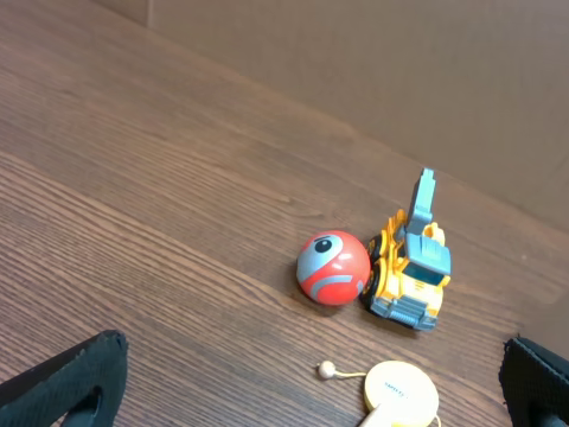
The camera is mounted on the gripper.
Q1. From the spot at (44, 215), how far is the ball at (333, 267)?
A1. 21.7 cm

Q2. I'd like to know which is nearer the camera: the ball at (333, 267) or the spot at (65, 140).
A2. the ball at (333, 267)

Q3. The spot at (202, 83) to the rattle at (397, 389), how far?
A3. 45.5 cm

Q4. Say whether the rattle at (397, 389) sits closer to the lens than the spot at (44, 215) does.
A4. yes

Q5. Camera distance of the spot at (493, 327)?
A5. 35.4 cm

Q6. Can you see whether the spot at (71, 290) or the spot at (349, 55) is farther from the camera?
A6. the spot at (349, 55)

